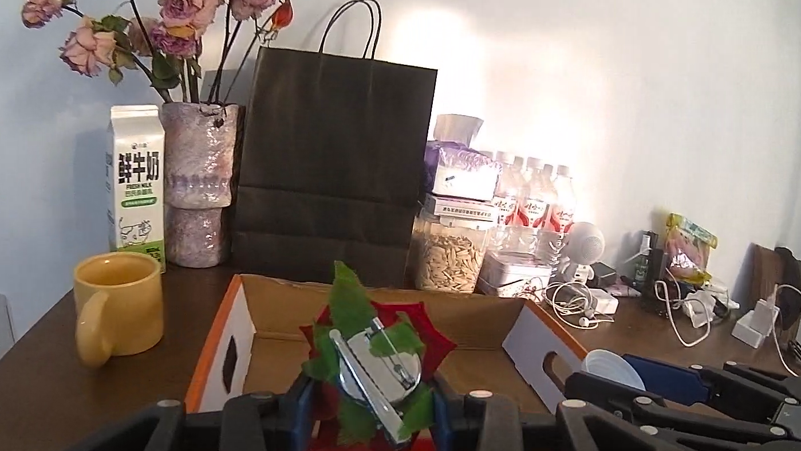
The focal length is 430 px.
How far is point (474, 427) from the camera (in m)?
0.098
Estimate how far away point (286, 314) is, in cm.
44.2
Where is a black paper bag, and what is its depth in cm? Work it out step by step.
Location: (335, 130)
Opposite edges: (245, 127), (423, 153)
Span in the image = sqrt((423 - 245)^2 + (153 - 127)^2) = 180 px
Actual span ≈ 24.9 cm
Depth = focal length * actual span / span in the image = 430 * 24.9 / 180 = 59.5 cm
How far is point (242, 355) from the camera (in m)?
0.377
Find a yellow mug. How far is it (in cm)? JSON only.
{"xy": [116, 288], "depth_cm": 33.8}
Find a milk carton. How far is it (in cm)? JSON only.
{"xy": [135, 153], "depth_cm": 47.5}
